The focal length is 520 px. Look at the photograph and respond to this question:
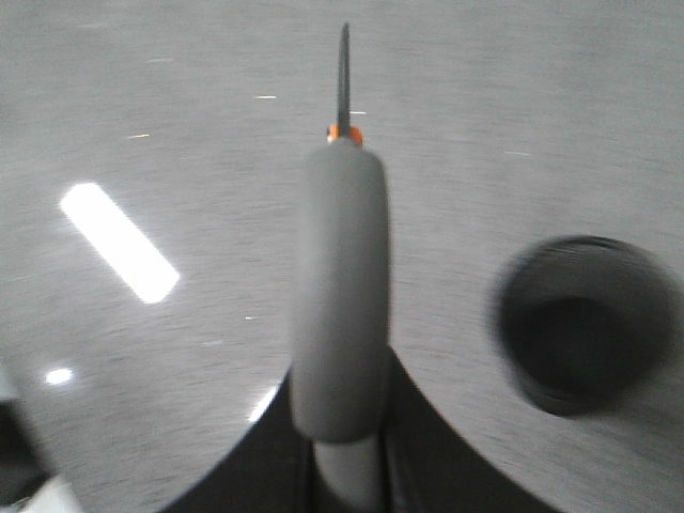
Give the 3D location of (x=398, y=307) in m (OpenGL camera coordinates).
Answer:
(0.040, -0.047, -0.400)

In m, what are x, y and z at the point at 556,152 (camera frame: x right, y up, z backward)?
(0.164, 0.073, -0.411)

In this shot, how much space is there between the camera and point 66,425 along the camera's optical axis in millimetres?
443

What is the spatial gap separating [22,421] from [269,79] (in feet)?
1.284

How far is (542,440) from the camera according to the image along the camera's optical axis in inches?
13.20

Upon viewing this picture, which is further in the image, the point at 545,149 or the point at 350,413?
the point at 545,149

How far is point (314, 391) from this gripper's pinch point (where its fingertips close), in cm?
5.0

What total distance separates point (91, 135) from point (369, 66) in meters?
0.319

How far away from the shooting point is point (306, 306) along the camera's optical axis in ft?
0.223

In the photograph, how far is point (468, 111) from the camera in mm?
451

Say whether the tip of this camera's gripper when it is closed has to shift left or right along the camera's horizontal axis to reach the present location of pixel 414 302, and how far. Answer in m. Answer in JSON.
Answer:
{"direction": "right", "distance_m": 0.051}

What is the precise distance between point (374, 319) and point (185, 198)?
0.469 metres

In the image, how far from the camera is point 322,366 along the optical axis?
67 millimetres

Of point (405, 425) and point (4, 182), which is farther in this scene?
point (4, 182)

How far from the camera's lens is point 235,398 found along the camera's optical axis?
1.344ft

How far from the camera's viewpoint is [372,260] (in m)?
0.069

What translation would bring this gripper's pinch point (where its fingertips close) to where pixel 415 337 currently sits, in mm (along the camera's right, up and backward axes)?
(50, -36, -270)

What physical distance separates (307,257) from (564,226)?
0.357 meters

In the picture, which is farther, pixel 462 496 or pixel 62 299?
pixel 62 299

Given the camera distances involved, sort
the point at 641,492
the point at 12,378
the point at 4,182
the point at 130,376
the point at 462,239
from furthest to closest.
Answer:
the point at 4,182, the point at 12,378, the point at 130,376, the point at 462,239, the point at 641,492

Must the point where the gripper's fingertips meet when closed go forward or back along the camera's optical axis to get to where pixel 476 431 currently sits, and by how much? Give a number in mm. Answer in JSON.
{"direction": "forward", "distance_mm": 232}

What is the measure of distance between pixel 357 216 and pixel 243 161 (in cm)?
45.4

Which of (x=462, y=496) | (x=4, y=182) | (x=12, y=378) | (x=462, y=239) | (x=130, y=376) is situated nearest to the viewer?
(x=462, y=496)

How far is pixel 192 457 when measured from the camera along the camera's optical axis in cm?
39.9

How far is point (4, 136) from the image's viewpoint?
24.92 inches

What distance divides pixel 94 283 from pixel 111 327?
54mm

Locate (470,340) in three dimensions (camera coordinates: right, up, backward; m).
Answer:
(0.089, -0.068, -0.373)
